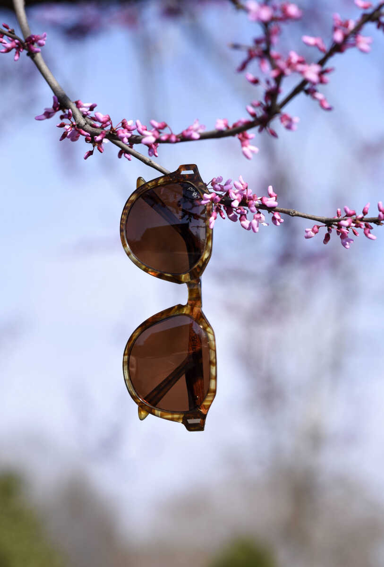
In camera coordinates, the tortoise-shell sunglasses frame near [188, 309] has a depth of 417 millimeters.
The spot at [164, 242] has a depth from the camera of 421 millimeters.
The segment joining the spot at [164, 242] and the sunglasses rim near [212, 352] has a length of 67 millimeters.
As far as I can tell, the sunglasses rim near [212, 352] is 406 millimeters from the camera.
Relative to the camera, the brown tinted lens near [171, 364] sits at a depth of 409 millimeters.
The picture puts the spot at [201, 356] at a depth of 407 millimeters.
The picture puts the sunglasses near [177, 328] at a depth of 412 millimeters.
